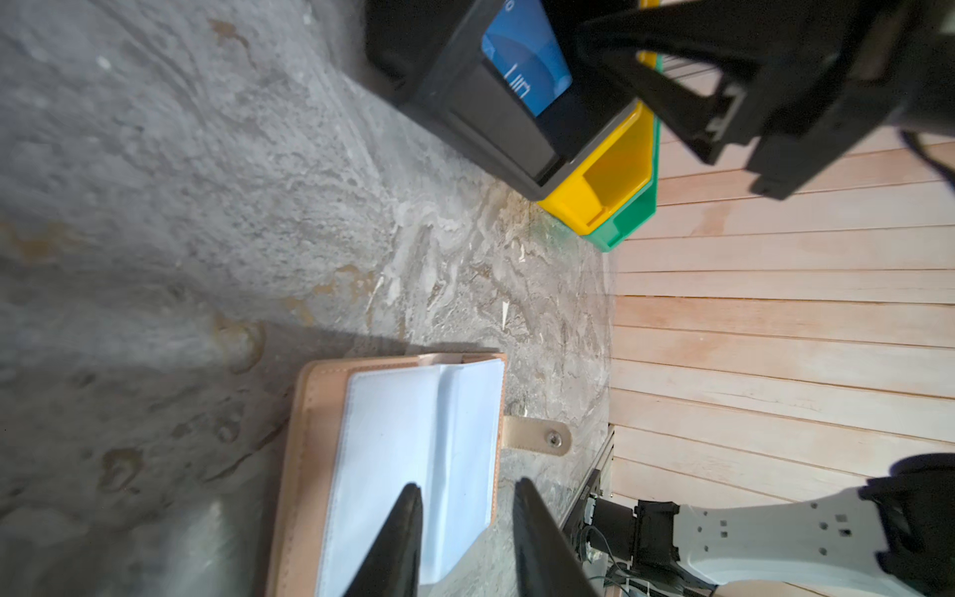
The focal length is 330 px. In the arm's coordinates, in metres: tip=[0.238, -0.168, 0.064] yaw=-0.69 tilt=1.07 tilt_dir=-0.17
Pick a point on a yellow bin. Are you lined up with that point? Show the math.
Yellow bin: pixel (615, 170)
Spot straight below the gripper: (367, 467)
Gap right in the image: about 0.229 m
Gap up in the image: about 0.156 m
Image right, in the arm's axes = (cos(yaw), sin(yaw)) = (cos(-0.69), sin(-0.69)) = (0.771, -0.637)
Image up, in the arm's axes = (-sin(yaw), cos(yaw)) = (0.637, 0.771)
Move = gap right * image right + gap up * image up = 0.229 * (0.771, -0.637) + 0.156 * (0.637, 0.771) = (0.276, -0.026) m
Target = tip + move = (0.238, -0.168) + (0.276, -0.026) = (0.514, -0.194) m
Length of the move = sqrt(0.276^2 + (-0.026)^2) = 0.277 m
Lined up (within 0.02 m)? 0.277 >= 0.02, so no
